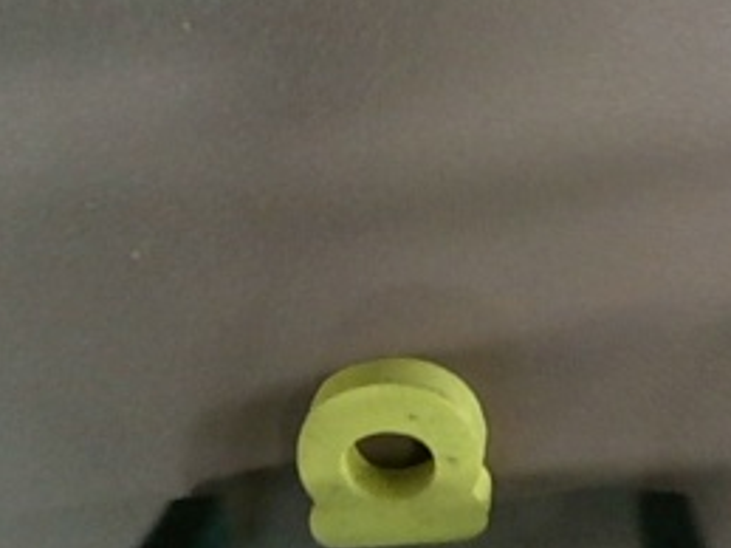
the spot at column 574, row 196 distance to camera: 0.138 meters
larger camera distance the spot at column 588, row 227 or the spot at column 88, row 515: the spot at column 88, row 515
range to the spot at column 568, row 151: 0.136 meters
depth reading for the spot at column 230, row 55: 0.136 meters
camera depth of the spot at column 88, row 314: 0.154 meters
